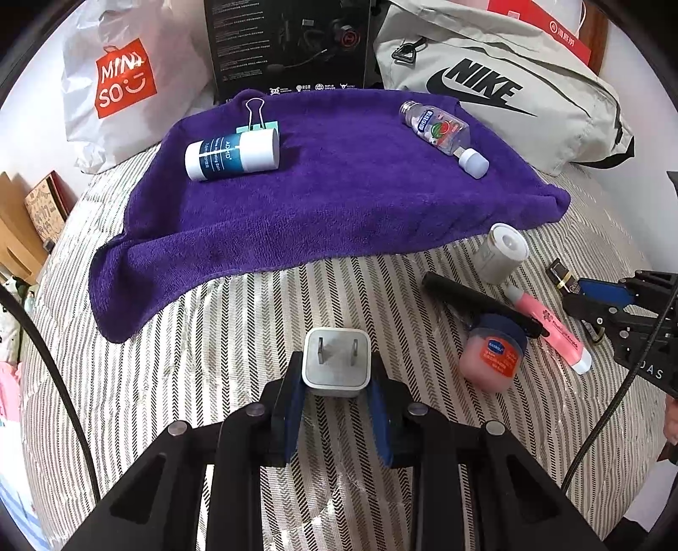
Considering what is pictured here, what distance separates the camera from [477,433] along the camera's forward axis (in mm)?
65

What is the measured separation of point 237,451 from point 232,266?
0.106 metres

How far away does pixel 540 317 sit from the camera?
126mm

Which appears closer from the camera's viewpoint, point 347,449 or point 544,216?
point 347,449

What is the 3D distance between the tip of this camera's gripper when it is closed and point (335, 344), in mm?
30

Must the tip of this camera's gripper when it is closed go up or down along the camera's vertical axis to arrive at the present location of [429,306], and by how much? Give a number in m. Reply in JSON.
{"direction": "up", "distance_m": 0.027}

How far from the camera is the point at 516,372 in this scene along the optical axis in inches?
4.77

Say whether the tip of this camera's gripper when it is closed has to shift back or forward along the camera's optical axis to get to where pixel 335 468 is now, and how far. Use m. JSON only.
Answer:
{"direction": "back", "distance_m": 0.030}

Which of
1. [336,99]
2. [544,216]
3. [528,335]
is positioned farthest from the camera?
[336,99]

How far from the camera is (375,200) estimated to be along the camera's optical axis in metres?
0.130

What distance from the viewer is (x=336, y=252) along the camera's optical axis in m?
0.148

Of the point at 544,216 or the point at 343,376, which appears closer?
the point at 343,376

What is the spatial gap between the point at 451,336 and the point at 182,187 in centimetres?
23.6

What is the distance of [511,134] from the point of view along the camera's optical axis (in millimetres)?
228

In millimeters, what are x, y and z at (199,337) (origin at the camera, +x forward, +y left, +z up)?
(131, 76, -24)

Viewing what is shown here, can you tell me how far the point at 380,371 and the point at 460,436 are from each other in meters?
0.041

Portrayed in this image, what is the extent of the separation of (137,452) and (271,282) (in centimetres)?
13.4

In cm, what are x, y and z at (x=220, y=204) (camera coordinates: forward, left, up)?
(17.5, 8.7, 6.8)

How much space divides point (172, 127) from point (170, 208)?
4.96 inches

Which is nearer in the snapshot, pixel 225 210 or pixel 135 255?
pixel 135 255

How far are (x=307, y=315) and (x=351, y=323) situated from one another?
0.024 m

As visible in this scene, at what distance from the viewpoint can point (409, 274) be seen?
153 millimetres

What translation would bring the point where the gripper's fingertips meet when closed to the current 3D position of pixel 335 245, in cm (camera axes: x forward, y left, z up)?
(1.2, 0.0, 6.2)

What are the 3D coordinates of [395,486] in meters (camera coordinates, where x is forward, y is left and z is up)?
(0.095, -0.028, -0.090)

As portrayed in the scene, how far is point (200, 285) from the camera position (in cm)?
14.7

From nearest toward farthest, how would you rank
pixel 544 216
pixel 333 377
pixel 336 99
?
pixel 333 377 → pixel 544 216 → pixel 336 99

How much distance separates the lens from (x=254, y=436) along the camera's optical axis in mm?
65
